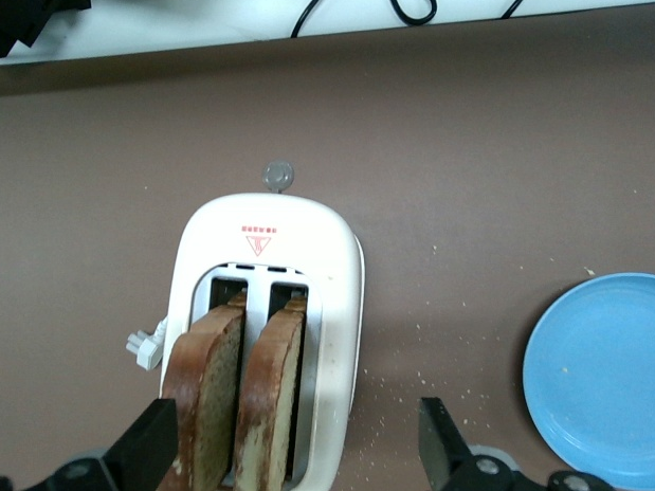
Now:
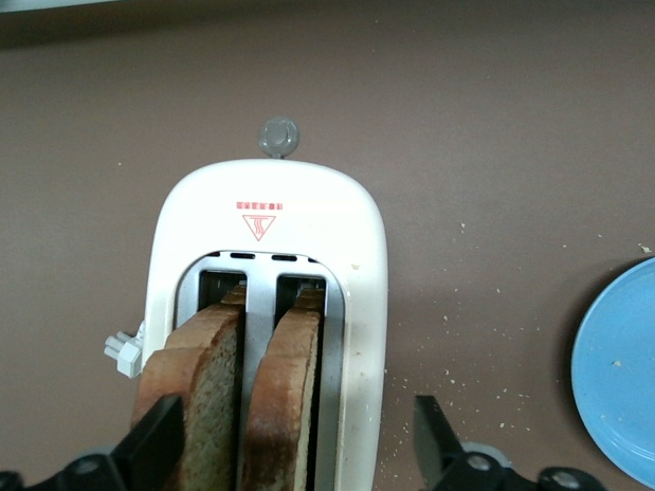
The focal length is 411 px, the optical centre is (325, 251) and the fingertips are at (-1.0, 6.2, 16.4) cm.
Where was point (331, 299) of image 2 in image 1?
[312, 303]
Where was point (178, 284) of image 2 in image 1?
[195, 287]
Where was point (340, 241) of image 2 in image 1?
[320, 258]
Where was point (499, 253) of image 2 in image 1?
[466, 272]
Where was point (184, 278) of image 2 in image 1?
[200, 283]
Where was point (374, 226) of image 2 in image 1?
[347, 247]
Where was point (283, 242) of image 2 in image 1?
[276, 257]
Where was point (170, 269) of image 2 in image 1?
[188, 276]
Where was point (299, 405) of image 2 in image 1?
[279, 373]
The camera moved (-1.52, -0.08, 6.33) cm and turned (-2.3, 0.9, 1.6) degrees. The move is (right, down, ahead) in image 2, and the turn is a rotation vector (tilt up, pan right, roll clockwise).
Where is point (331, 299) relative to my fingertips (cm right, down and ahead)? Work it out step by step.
Same point in image 1: (312, 303)
Lens distortion: small
Without the rotation = (312, 303) rotated by (2.3, -0.9, -1.6) degrees = (307, 287)
Shift in x = 307 - 331 = -24 px
Pixels from centre = 307 - 325 = -18 px
Depth = (focal length · move right - pixels from centre · move ahead) / shift = (411 · (-1.52) - (-18) · 6.33) / (-24) = (-624.72 - (-113.94)) / (-24) = -510.78 / (-24) = 21.3 cm
Right of the camera = (x - centre x) · depth / focal length = (331 - 325) · 21.3 / 411 = 0.3 cm
Down from the camera = (y - centre y) · depth / focal length = (299 - 251) · 21.3 / 411 = 2.5 cm
Offset = (right, down, depth) - fingertips = (0.3, 2.5, 21.3) - (-1.0, 6.2, 16.4) = (1.3, -3.7, 4.9) cm
Between the fingers? no
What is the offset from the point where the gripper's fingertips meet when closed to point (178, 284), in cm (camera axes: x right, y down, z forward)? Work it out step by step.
Same point in image 1: (195, 287)
Lens distortion: small
Without the rotation = (195, 287) rotated by (2.3, -0.9, -1.6) degrees = (189, 274)
Shift in x = 189 - 178 = 11 px
Pixels from centre = 189 - 325 = -136 px
Depth = (focal length · move right - pixels from centre · move ahead) / shift = (411 · (-1.52) - (-136) · 6.33) / 11 = (-624.72 - (-860.88)) / 11 = 236.16 / 11 = 21.5 cm
Right of the camera = (x - centre x) · depth / focal length = (178 - 325) · 21.5 / 411 = -7.7 cm
Down from the camera = (y - centre y) · depth / focal length = (284 - 251) · 21.5 / 411 = 1.7 cm
Offset = (right, down, depth) - fingertips = (-7.7, 1.7, 21.5) - (-1.0, 6.2, 16.4) = (-6.7, -4.5, 5.1) cm
Between the fingers? no
